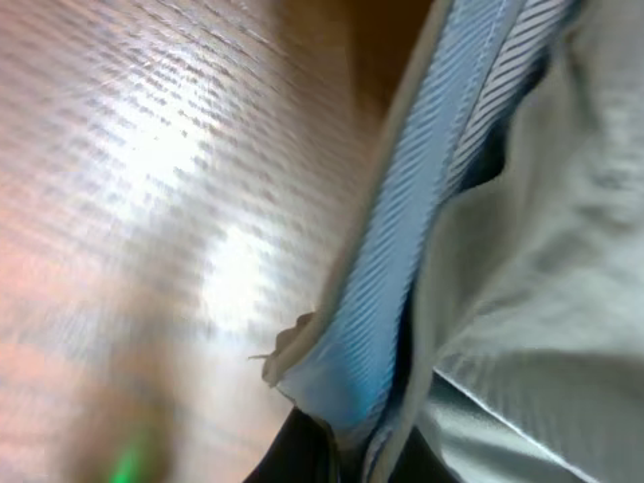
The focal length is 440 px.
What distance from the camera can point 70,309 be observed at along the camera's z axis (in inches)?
6.19

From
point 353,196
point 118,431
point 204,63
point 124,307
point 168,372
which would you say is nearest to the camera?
point 204,63

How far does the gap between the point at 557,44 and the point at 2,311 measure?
196 mm

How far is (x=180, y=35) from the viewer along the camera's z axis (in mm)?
109

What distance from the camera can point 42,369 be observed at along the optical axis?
174 mm

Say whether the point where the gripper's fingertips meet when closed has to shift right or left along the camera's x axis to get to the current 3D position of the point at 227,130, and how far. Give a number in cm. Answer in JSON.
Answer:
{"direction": "left", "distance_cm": 3.1}

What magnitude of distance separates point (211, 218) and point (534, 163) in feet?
0.34

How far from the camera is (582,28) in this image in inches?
4.45

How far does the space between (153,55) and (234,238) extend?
5.8 cm

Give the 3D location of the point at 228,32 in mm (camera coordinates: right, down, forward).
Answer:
(-23, -52, 109)

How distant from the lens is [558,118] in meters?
0.13

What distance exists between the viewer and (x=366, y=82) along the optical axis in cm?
11.7

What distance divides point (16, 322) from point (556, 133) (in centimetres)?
19.2

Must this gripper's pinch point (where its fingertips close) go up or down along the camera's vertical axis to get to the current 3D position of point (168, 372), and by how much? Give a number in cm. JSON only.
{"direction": "down", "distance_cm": 1.9}

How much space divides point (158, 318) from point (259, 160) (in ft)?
0.24

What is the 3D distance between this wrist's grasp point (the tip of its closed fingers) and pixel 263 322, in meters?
0.08

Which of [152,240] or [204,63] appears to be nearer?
[204,63]

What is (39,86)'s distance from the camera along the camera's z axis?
4.51 inches

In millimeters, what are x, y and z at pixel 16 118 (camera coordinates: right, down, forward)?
(-80, -32, 119)

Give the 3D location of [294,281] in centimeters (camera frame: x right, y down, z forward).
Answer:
(-0.9, 1.4, 15.5)

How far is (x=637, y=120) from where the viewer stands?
0.13 m

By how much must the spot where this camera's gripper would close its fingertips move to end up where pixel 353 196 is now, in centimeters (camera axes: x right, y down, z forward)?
(0.5, -4.8, 4.2)

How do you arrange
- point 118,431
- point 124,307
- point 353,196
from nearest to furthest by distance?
point 353,196 < point 124,307 < point 118,431

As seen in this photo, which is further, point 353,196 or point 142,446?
point 142,446

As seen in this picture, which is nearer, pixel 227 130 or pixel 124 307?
pixel 227 130

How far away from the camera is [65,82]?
11.4 centimetres

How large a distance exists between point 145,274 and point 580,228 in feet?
0.49
